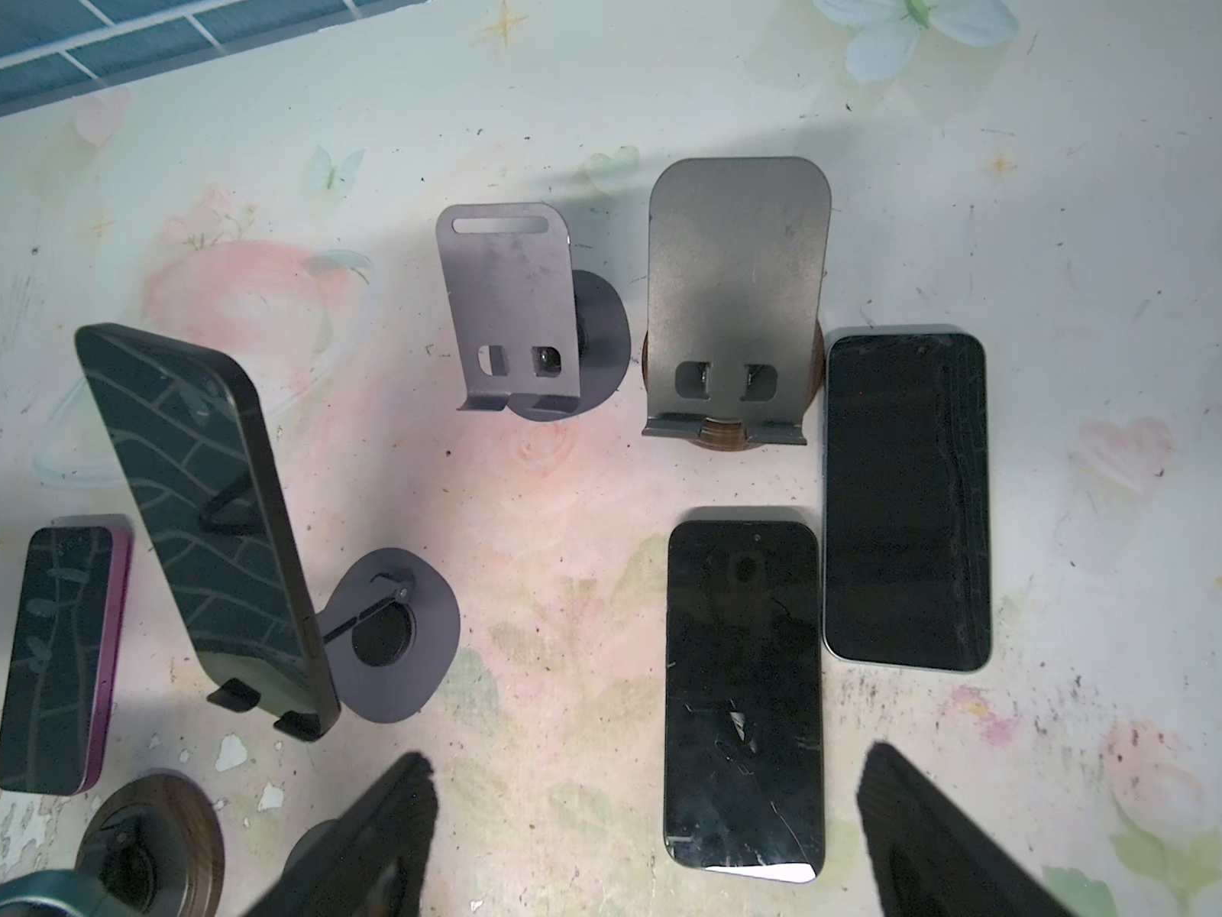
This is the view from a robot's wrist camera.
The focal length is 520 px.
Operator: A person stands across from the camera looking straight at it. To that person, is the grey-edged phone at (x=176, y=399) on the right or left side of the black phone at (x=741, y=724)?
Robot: right
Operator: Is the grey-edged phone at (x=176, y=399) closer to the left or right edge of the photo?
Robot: left
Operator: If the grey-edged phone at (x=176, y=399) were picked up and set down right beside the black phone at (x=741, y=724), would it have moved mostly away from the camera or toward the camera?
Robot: away from the camera
